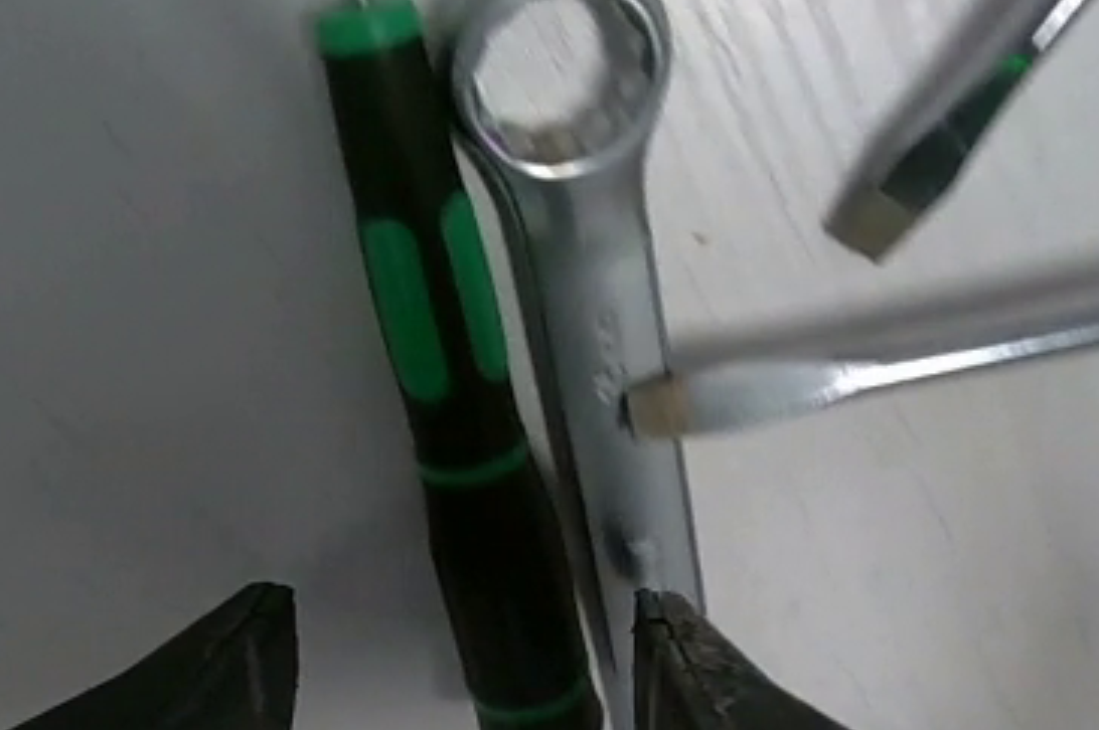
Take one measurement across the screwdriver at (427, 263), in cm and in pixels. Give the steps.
Physical span ≈ 1.2 cm
Opposite edges: (369, 278), (480, 250)
Span in the image = √((480 - 369)² + (278 - 250)²) = 114 px
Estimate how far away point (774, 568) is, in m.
0.17
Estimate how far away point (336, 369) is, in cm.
13.7
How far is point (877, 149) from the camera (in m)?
0.13
